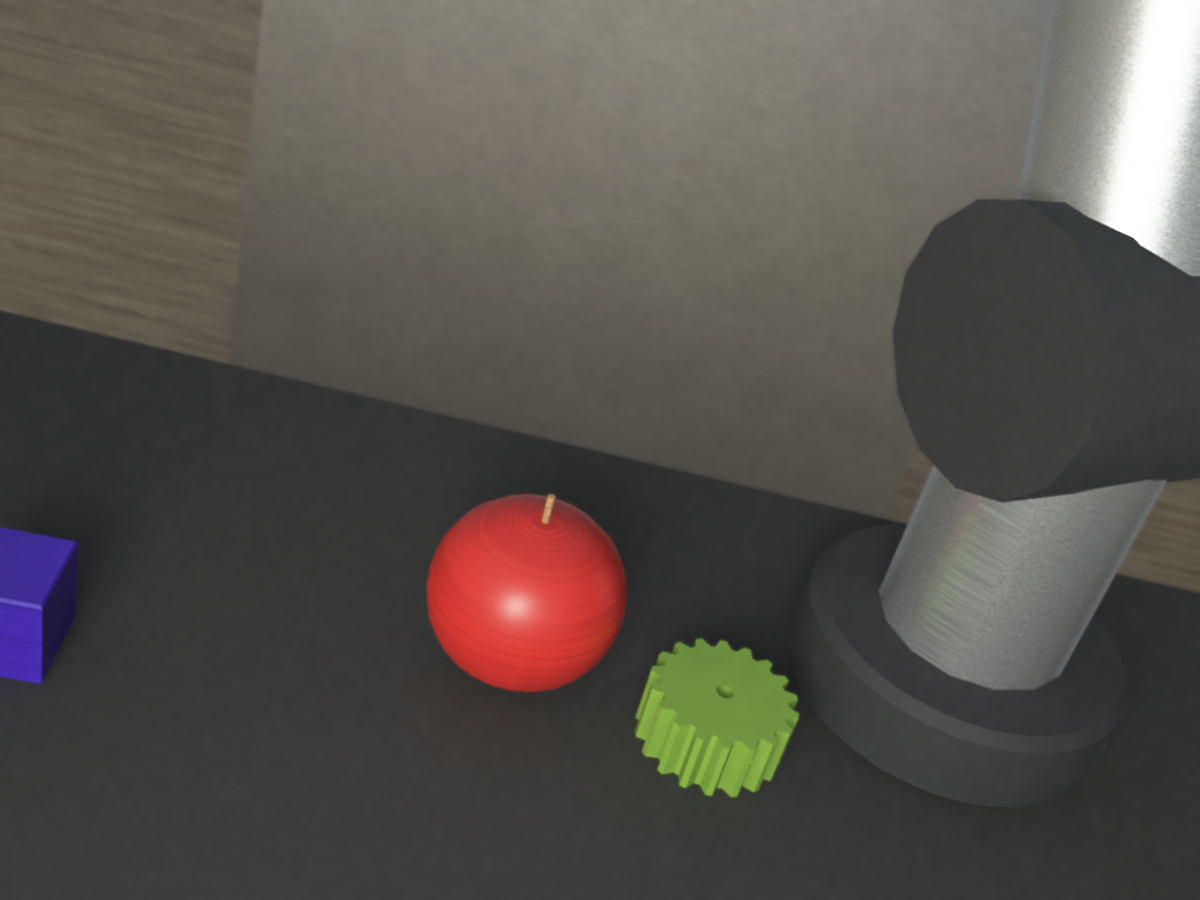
Q1. Estimate how far from the lens the gear at pixel <716, 717> is.
Options: 47.8 centimeters | 33.4 centimeters
A1. 47.8 centimeters

Q2. Length of the straight line joining the spot at <1138, 332> and the gear at pixel <716, 717>?
Options: 17.9 centimeters | 63.4 centimeters | 9.5 centimeters | 33.7 centimeters
A2. 17.9 centimeters

Q3. Estimate how far the spot at <910, 444> lies from the spot at <708, 770> in the physical scene.
Options: 61.9 centimeters | 131.5 centimeters
A3. 131.5 centimeters

